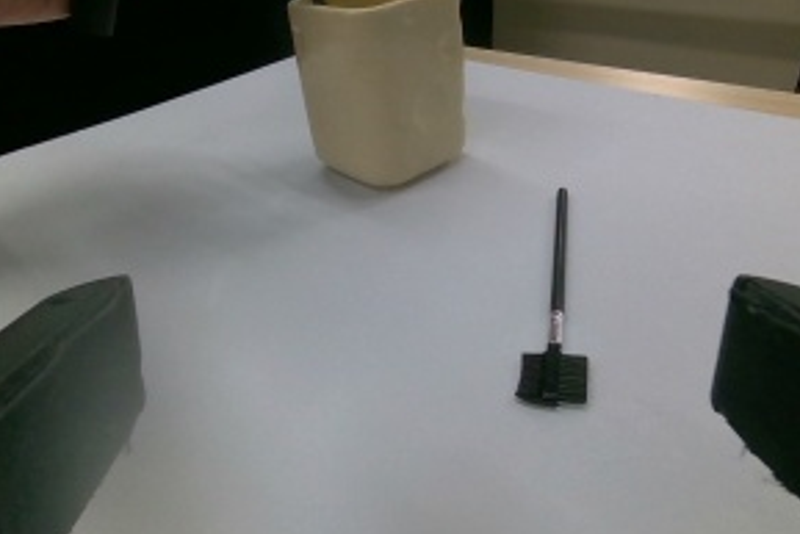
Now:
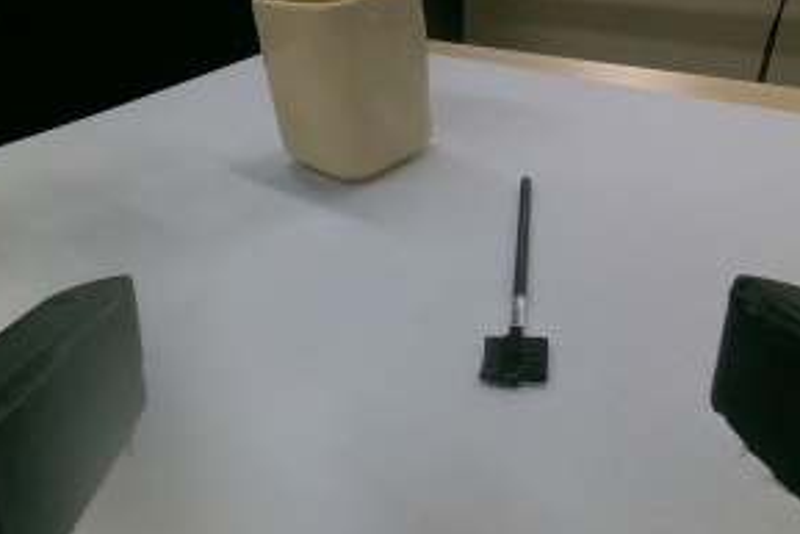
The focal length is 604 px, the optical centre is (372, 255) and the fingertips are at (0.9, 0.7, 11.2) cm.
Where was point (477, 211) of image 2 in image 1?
[512, 222]
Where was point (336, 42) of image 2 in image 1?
[372, 48]
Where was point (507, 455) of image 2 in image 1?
[545, 478]
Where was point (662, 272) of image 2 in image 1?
[705, 289]
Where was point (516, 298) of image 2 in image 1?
[553, 313]
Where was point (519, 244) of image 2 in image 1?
[556, 257]
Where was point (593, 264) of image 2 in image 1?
[633, 279]
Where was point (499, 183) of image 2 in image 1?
[535, 194]
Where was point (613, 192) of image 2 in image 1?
[652, 205]
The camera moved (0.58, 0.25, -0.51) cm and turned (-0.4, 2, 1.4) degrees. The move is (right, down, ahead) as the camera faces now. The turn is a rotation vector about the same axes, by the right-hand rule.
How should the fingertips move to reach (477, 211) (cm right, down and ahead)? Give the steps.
Same point in image 1: (512, 222)
Lens distortion: small
Corrected for the turn = (512, 222) rotated by (0.4, -2, -1.4) degrees = (489, 215)
Shift in x = 489 - 477 = 12 px
Pixels from centre = 489 - 372 = 117 px
Depth = (focal length * move right - pixels from centre * move ahead) / shift = (604 * 0.58 - 117 * (-0.51)) / 12 = (350.32 - (-59.67)) / 12 = 409.99 / 12 = 34.2 cm
Right of the camera = (x - centre x) * depth / focal length = (477 - 372) * 34.2 / 604 = 5.9 cm
Down from the camera = (y - centre y) * depth / focal length = (211 - 255) * 34.2 / 604 = -2.5 cm
From the fingertips = (right, down, depth) - fingertips = (5.9, -2.5, 34.2) - (0.9, 0.7, 11.2) = (5.0, -3.2, 23.0) cm
Would the fingertips close on that exact spot? no
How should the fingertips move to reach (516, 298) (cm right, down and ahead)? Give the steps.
Same point in image 1: (553, 313)
Lens distortion: small, but the parallax is too slight for a reliable depth
Estimated depth ≈ 26.3 cm
Right of the camera = (x - centre x) * depth / focal length = (516 - 372) * 26.3 / 604 = 6.3 cm
Down from the camera = (y - centre y) * depth / focal length = (298 - 255) * 26.3 / 604 = 1.9 cm
From the fingertips = (right, down, depth) - fingertips = (6.3, 1.9, 26.3) - (0.9, 0.7, 11.2) = (5.4, 1.2, 15.1) cm
Would the fingertips close on that exact spot? no
